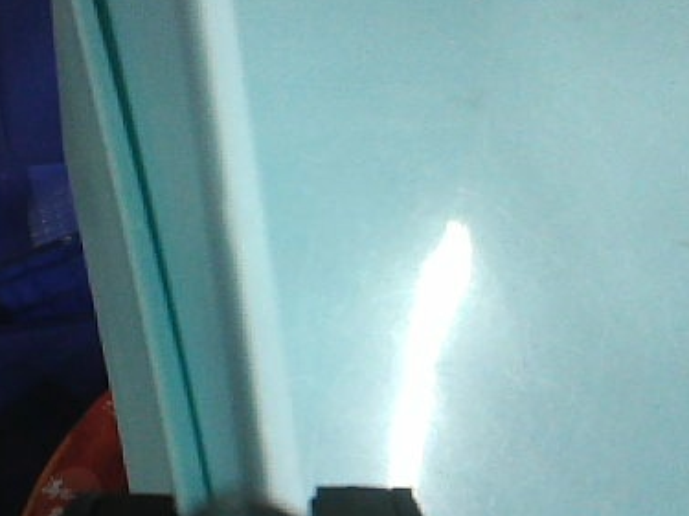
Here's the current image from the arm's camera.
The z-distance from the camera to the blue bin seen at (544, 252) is 22 cm.
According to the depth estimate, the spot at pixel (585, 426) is 22 cm from the camera.
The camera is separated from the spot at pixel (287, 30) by 20 cm.
